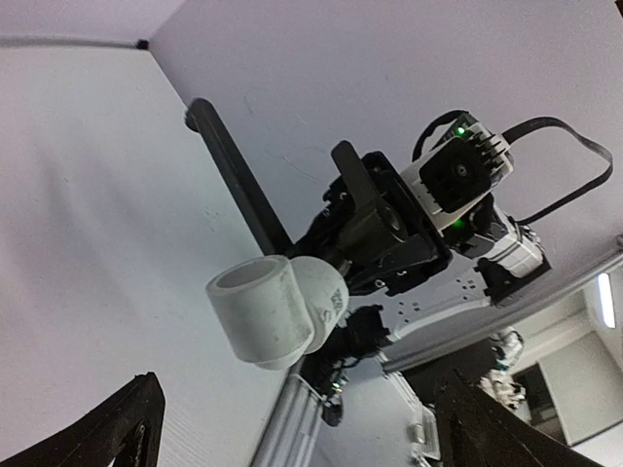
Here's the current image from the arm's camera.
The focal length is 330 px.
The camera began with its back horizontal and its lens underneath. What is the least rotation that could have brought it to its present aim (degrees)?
approximately 66 deg
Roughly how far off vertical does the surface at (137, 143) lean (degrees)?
approximately 90 deg
